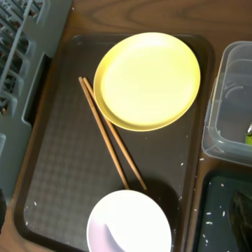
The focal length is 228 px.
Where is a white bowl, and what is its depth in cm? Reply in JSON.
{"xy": [130, 224], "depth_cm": 34.5}
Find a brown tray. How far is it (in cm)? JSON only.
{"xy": [60, 161], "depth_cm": 42.3}
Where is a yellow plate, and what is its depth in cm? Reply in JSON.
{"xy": [148, 80], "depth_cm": 41.0}
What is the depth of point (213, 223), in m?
0.321
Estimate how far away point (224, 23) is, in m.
0.398
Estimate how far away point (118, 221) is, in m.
0.347
